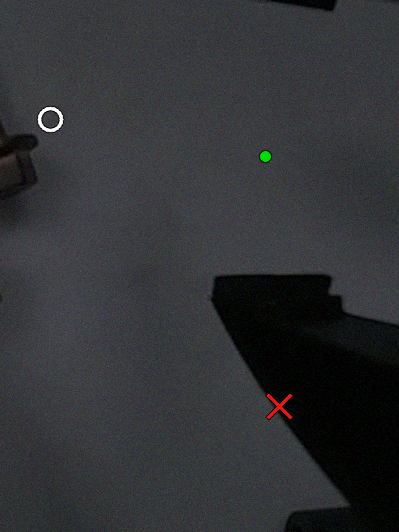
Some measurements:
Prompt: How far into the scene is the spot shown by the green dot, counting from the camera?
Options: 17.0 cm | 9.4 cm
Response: 17.0 cm

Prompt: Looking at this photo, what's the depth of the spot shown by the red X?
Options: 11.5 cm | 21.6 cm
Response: 11.5 cm

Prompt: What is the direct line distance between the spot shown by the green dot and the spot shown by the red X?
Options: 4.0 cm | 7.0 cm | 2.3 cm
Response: 7.0 cm

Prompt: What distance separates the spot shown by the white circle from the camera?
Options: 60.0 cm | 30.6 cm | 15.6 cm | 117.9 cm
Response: 15.6 cm

